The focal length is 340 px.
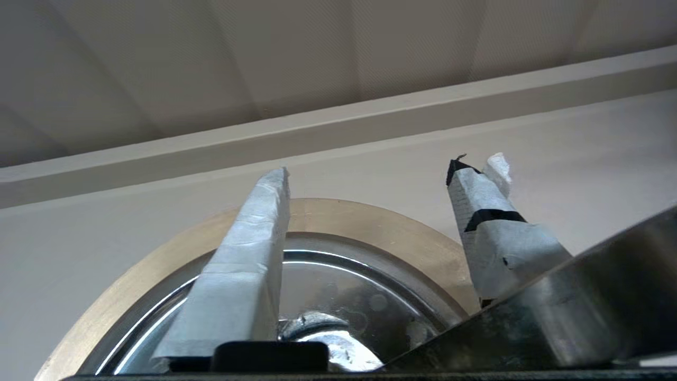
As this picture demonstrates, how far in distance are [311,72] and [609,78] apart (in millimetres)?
192

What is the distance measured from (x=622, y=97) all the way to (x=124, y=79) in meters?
0.32

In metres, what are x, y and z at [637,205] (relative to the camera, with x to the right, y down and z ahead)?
(0.169, 0.008, 0.192)

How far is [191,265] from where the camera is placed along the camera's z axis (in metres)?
0.20

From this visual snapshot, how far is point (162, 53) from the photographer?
187 mm

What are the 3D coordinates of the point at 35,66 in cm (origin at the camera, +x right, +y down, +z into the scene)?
(-16.6, -6.8, 18.3)

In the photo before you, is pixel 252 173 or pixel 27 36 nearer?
pixel 27 36

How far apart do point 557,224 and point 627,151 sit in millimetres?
73

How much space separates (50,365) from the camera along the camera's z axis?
18.2 centimetres

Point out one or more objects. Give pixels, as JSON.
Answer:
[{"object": "handle", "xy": [582, 301]}, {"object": "lid", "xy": [344, 286]}]

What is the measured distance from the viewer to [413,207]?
21.2 cm

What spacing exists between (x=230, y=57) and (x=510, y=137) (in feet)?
0.61

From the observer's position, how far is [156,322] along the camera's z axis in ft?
0.64

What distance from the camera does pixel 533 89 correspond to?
220mm

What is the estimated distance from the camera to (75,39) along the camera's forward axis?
0.17 meters

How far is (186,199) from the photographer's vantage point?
0.23 meters
